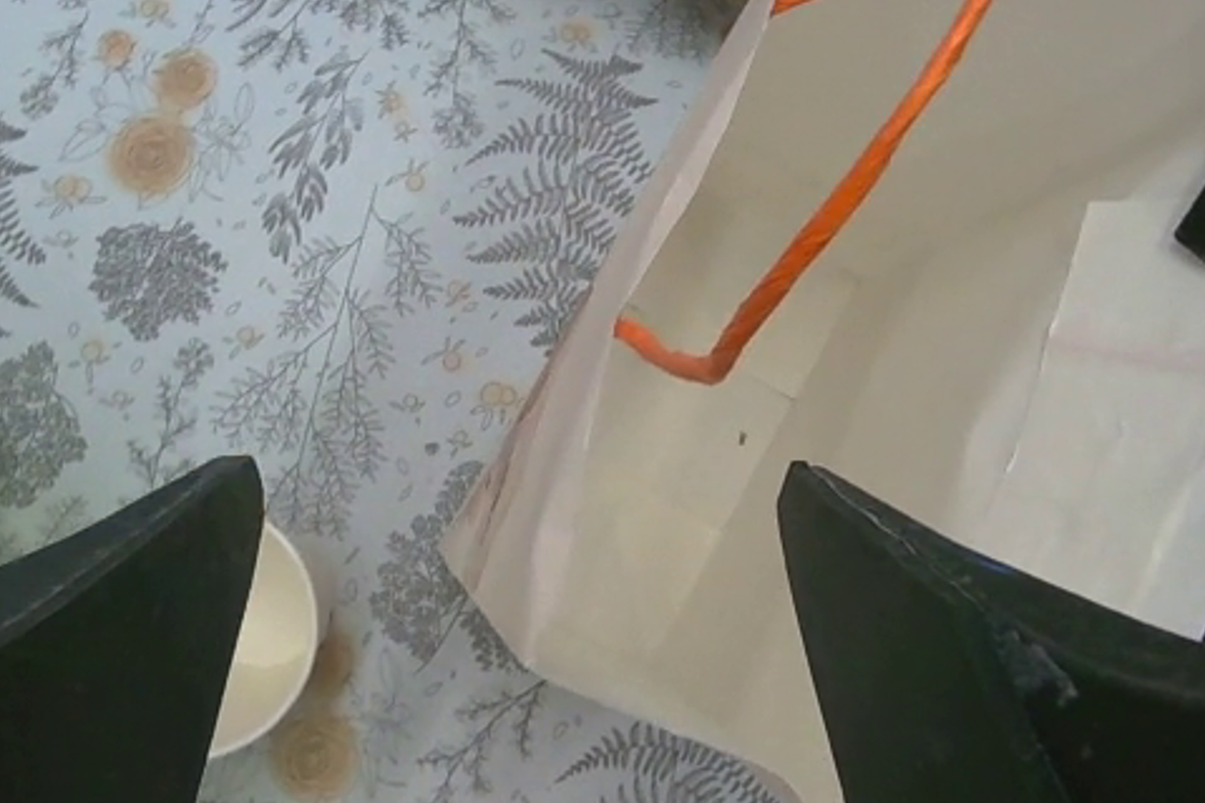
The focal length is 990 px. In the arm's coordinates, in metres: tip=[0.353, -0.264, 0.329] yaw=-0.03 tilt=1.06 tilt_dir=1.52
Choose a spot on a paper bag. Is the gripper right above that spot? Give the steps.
Paper bag: at (1143, 28)
Where the gripper would land: (510, 526)
Error right in the picture: about 0.152 m
Error up in the picture: about 0.115 m
Picture right, in the arm's axes = (cos(yaw), sin(yaw)) = (cos(-0.03), sin(-0.03)) = (1.000, -0.030)
Picture up, in the arm's axes = (-sin(yaw), cos(yaw)) = (0.030, 1.000)
Move = error right * picture right + error up * picture up = 0.152 * (1.000, -0.030) + 0.115 * (0.030, 1.000) = (0.155, 0.110) m
Target = tip + move = (0.353, -0.264) + (0.155, 0.110) = (0.508, -0.154) m
Distance to move = sqrt(0.155^2 + 0.110^2) = 0.190 m
Lined up (within 0.02 m)? 0.190 >= 0.02, so no
